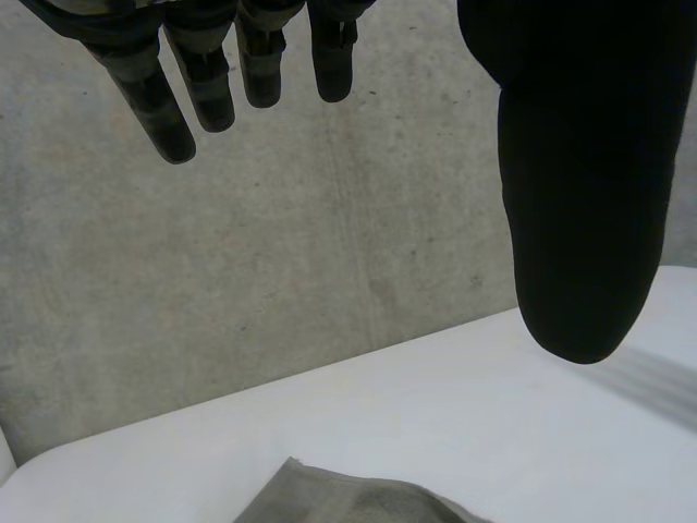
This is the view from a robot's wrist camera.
nearest pick (the point at column 393, row 230, the point at column 181, row 494) ... The point at column 181, row 494.
Euclidean the point at column 393, row 230–the point at column 272, row 151 ... 237 mm.
sensor-to-point at column 272, row 151 distance ... 659 mm.
